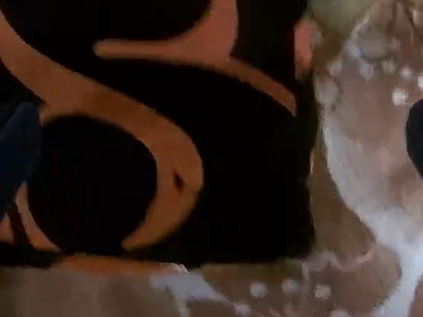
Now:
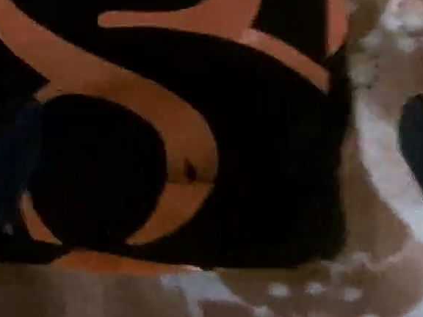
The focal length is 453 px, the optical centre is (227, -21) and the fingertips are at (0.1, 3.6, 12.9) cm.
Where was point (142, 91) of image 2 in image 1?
[133, 113]
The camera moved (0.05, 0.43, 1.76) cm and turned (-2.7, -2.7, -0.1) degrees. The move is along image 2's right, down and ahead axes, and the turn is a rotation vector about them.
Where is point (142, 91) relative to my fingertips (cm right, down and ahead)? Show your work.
In image 1: (133, 113)
Lens distortion: small
With the camera's turn undone = (133, 113) rotated by (2.7, 2.7, 0.1) degrees = (156, 89)
Disparity in x = 156 - 142 = 14 px
Pixels from centre = 156 - 227 = -71 px
Depth = (focal length · move right - pixels from centre · move ahead) / disparity = (453 · 0.05 - (-71) · 1.76) / 14 = (22.65 - (-124.96)) / 14 = 147.61 / 14 = 10.5 cm
Right of the camera = (x - centre x) · depth / focal length = (142 - 227) · 10.5 / 453 = -2.0 cm
Down from the camera = (y - centre y) · depth / focal length = (91 - (-21)) · 10.5 / 453 = 2.6 cm
From the fingertips = (right, down, depth) - fingertips = (-2.0, 2.6, 10.5) - (0.1, 3.6, 12.9) = (-2.1, -1.0, -2.4) cm
Would closing now pinch that exact spot? maybe
